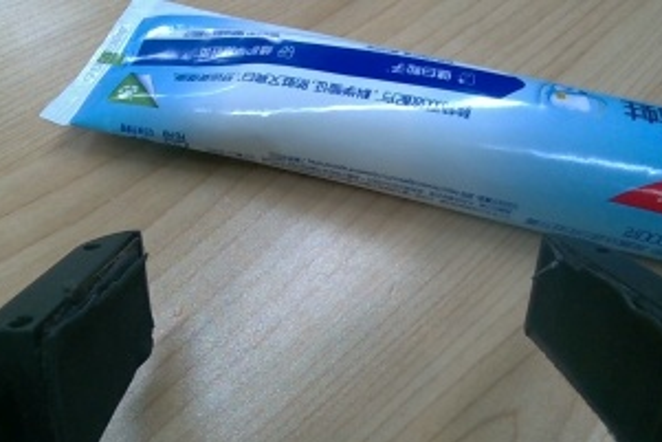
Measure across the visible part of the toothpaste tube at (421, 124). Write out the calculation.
Real size ≈ 3.6 cm
Opposite edges: (406, 197), (435, 60)
Size in pixels = sqrt((435 - 406)^2 + (197 - 60)^2) = 140 px
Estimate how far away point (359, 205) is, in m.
0.14
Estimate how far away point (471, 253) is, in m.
0.14
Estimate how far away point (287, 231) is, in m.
0.13
